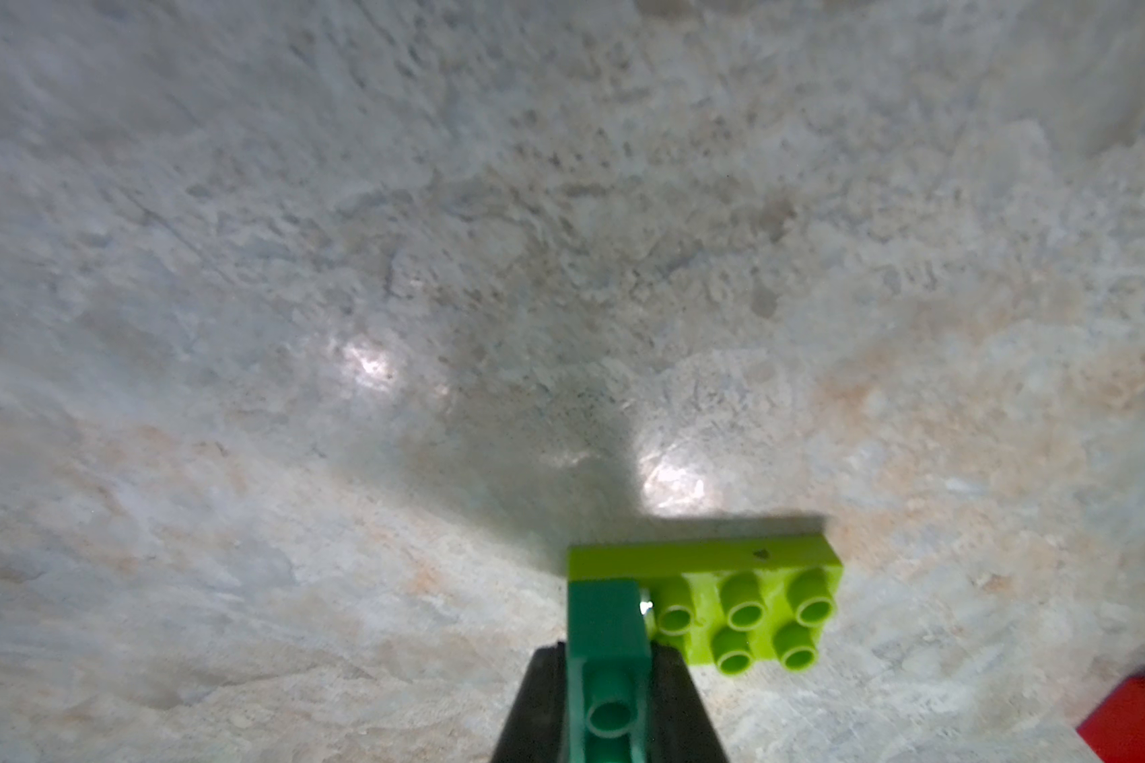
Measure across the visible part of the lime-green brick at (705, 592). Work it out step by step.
Actual size ≈ 3.0 cm
Edges: (703, 541), (709, 663)
Apparent size = sqrt((709 - 703)^2 + (663 - 541)^2) = 122 px
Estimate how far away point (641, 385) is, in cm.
8.9
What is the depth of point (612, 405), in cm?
9.0
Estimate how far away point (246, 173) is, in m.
0.07
